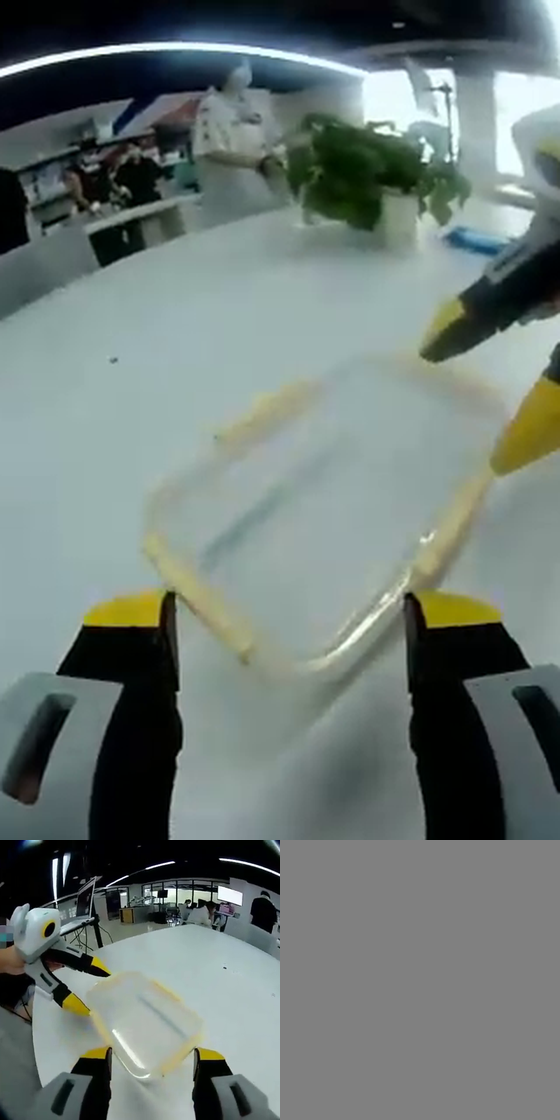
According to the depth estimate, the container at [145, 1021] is 20.6 cm from the camera.
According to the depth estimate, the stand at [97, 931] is 75.8 cm from the camera.
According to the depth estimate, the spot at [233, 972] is 32.6 cm from the camera.
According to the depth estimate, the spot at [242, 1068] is 10.7 cm from the camera.
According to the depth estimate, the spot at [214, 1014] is 21.1 cm from the camera.
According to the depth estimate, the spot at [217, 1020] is 19.8 cm from the camera.
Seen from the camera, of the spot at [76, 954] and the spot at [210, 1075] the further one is the spot at [76, 954].
